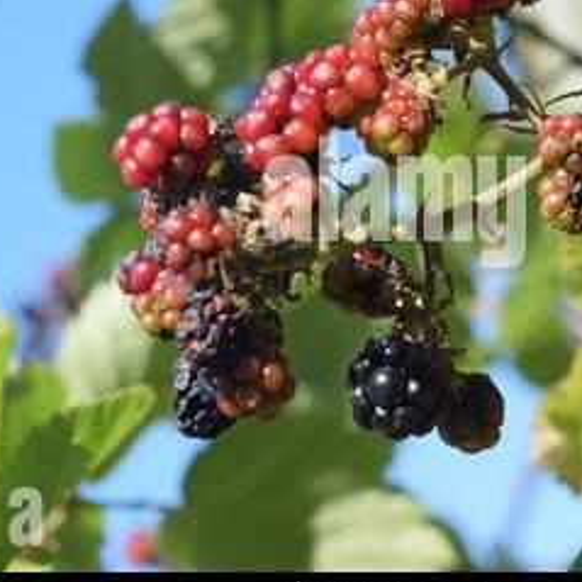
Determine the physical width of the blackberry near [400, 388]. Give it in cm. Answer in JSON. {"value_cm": 1.6}
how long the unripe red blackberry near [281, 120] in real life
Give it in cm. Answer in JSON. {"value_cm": 1.7}
